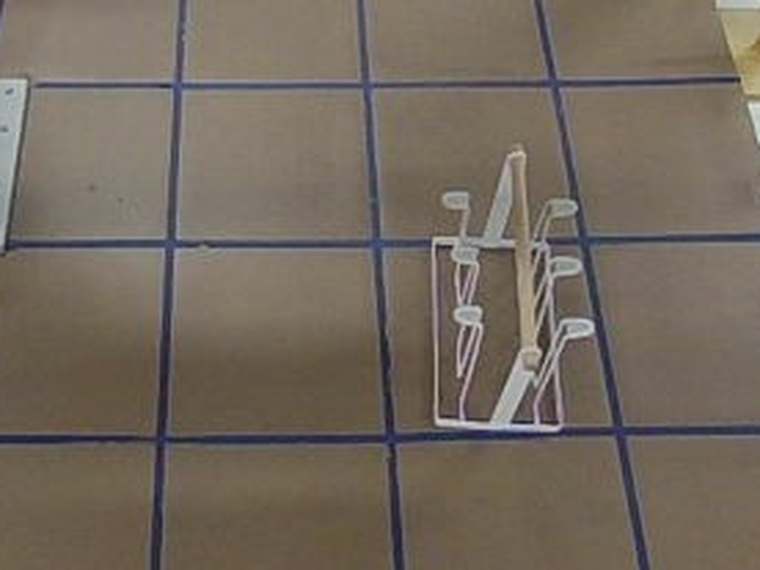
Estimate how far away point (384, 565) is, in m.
0.995
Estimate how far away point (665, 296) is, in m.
1.141
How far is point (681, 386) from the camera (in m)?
1.085
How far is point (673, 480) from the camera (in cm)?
103.3
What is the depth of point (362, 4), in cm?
136.0
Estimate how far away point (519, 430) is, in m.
1.063
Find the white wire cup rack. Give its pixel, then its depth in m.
(499, 337), 1.114 m
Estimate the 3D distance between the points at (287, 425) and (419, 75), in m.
0.510
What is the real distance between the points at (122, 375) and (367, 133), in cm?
43.5
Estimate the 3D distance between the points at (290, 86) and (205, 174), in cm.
17.2
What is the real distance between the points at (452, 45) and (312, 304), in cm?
42.5
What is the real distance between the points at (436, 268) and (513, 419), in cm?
19.4
